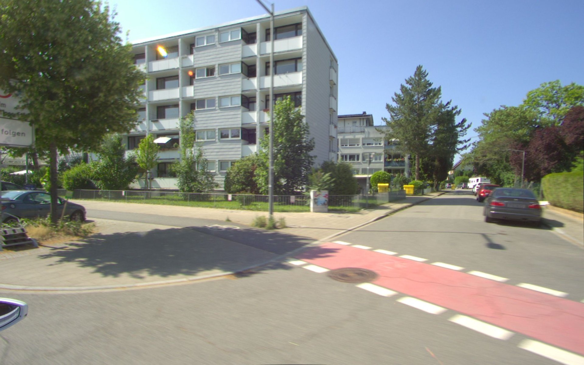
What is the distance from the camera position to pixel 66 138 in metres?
8.52

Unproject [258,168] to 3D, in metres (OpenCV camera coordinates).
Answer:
(-1.99, -1.09, 17.37)

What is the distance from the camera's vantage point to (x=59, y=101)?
7.40 m

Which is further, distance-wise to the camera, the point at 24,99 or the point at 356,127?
the point at 356,127

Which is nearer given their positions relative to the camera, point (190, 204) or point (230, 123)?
point (190, 204)

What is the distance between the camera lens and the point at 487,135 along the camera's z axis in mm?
40800

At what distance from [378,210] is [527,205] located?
6.30 m

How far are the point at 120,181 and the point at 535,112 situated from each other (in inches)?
1716

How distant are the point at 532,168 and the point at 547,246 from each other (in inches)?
1217

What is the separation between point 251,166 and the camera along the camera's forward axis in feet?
68.7

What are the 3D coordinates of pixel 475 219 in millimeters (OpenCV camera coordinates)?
(7789, 1283, 12710)

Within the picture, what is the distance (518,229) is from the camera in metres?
10.3

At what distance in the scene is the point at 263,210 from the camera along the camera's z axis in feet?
48.8

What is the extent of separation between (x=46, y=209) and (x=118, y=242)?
16.3ft

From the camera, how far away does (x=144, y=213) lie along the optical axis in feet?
44.5

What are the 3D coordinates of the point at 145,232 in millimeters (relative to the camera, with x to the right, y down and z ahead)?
(-4298, 1247, 8725)

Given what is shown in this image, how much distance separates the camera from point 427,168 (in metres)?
51.6

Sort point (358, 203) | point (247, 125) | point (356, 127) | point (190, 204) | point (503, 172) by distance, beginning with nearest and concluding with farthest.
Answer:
1. point (358, 203)
2. point (190, 204)
3. point (247, 125)
4. point (503, 172)
5. point (356, 127)

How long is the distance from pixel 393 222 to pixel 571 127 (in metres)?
29.9

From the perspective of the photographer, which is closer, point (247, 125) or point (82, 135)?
point (82, 135)

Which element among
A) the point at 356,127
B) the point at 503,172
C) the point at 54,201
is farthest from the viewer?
the point at 356,127

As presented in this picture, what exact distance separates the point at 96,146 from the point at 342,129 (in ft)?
167

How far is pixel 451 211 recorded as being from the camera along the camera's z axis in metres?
15.9
